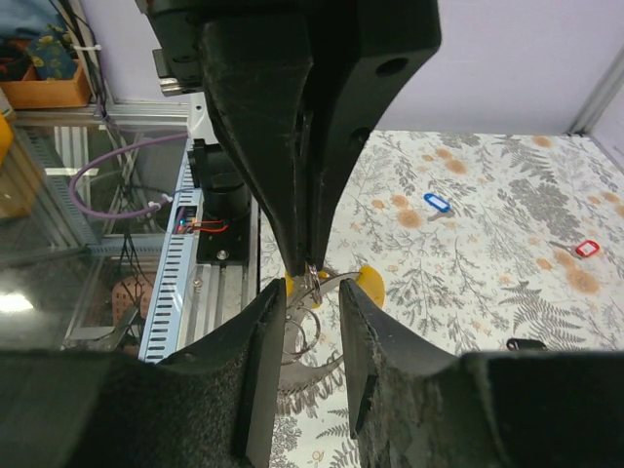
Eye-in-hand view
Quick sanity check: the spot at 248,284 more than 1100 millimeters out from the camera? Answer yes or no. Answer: no
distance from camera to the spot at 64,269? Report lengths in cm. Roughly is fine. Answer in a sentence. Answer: The spot at 64,269 is at a depth of 49 centimeters.
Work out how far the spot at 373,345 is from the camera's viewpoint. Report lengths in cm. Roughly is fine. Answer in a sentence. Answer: The estimated depth of the spot at 373,345 from the camera is 8 centimeters.
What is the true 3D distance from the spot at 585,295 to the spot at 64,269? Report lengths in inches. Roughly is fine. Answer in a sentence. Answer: The spot at 585,295 and the spot at 64,269 are 28 inches apart.
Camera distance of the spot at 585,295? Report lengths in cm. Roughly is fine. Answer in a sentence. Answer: The estimated depth of the spot at 585,295 from the camera is 53 centimeters.
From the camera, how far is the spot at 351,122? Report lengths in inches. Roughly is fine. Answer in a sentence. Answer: The z-distance from the camera to the spot at 351,122 is 4 inches.
